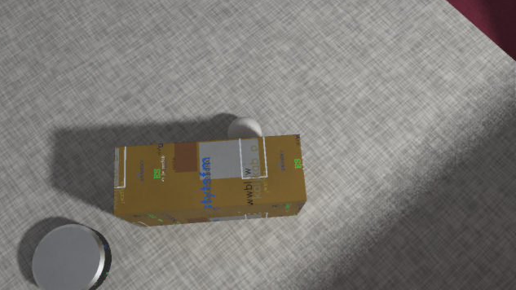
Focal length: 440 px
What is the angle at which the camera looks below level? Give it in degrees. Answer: 73
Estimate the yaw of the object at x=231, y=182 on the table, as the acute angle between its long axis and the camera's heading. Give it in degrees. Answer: 84
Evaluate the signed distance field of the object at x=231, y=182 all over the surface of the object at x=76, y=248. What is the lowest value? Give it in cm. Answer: 4.2
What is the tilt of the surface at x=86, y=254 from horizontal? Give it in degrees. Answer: 0
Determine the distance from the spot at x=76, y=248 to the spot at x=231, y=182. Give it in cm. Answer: 21.1
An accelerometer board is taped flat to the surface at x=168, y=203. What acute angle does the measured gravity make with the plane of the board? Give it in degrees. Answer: 90
